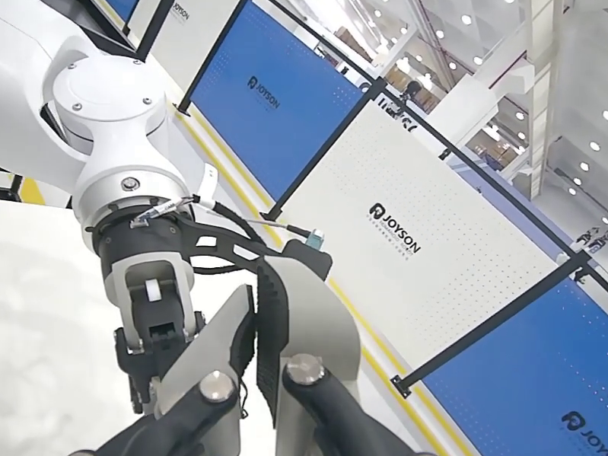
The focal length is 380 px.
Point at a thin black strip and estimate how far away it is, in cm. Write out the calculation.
Position in the image: (377, 87)
Edges: (268, 219), (383, 78)
Apparent span = sqrt((383 - 268)^2 + (219 - 78)^2) = 182 px
Physical span ≈ 77.7 cm
Depth = focal length * physical span / apparent span = 380 * 77.7 / 182 = 162.2 cm
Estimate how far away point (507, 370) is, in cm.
136.1
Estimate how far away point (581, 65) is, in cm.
350.4
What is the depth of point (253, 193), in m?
1.91
